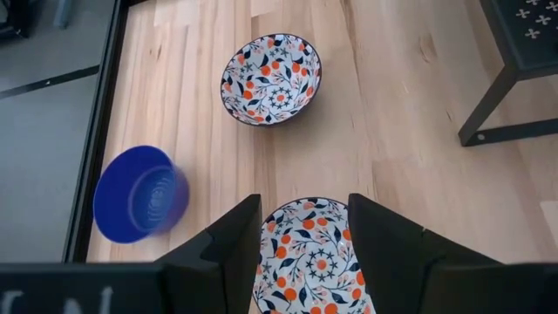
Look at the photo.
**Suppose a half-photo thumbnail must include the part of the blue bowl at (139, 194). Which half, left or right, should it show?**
left

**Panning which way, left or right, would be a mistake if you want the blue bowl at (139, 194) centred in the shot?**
right

